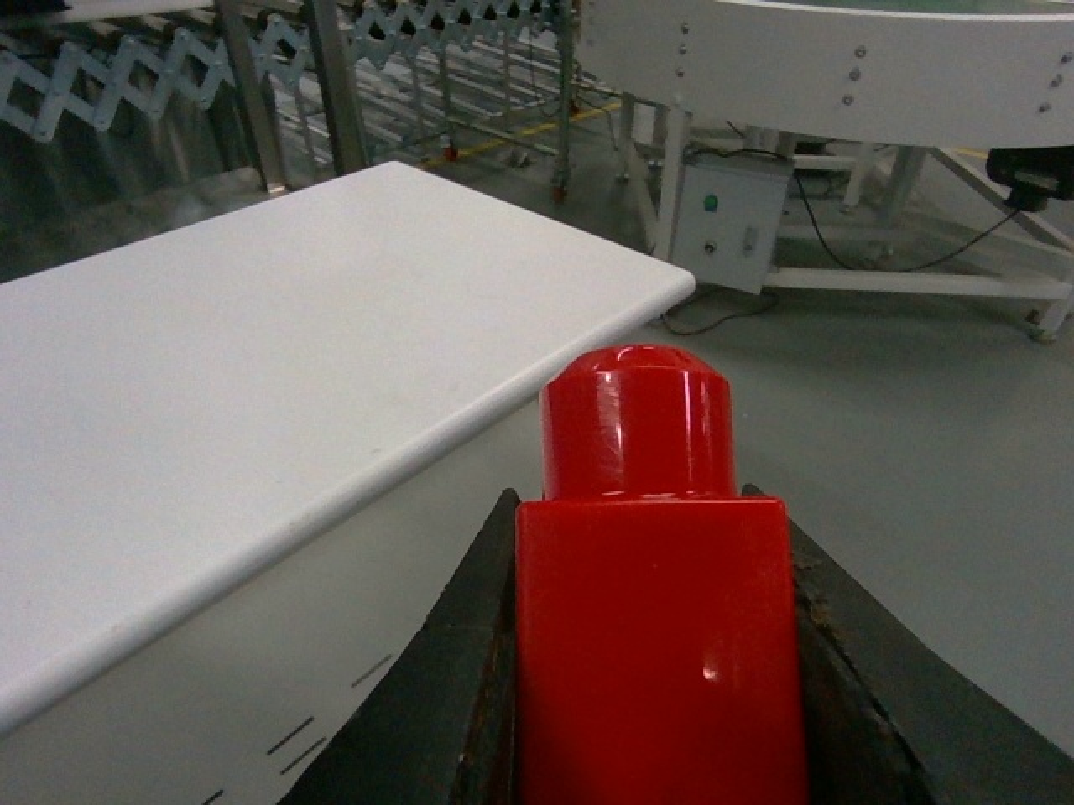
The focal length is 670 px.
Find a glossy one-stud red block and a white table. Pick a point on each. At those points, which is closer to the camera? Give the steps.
Glossy one-stud red block: pixel (653, 619), depth ≈ 7.2 cm
White table: pixel (250, 354), depth ≈ 56.1 cm
Compare the depths: 7.2 < 56.1
Closer: glossy one-stud red block
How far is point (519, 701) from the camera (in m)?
0.067
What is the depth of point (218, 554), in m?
0.391
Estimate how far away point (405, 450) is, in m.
0.463
